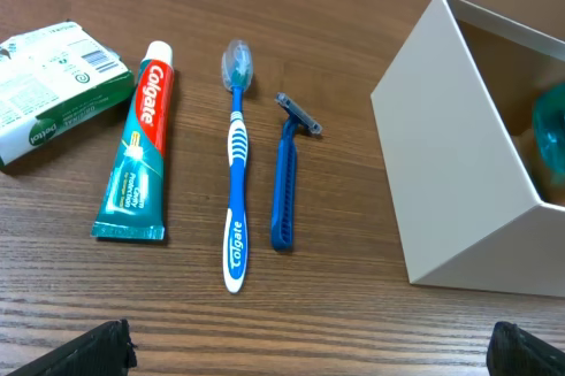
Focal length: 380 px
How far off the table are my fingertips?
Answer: I'd estimate 10.3 cm.
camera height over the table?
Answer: It's 19.5 cm up.
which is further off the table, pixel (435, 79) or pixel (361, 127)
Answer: Pixel (435, 79) is higher.
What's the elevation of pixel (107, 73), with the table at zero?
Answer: It's 2.7 cm up.
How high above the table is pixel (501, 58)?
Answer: Its height is 7.2 cm.
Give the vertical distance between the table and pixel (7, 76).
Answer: It's 2.8 cm up.
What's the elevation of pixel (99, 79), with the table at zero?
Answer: It's 2.7 cm up.
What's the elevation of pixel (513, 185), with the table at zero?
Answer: It's 9.3 cm up.
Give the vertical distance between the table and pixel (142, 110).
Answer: Its height is 1.9 cm.
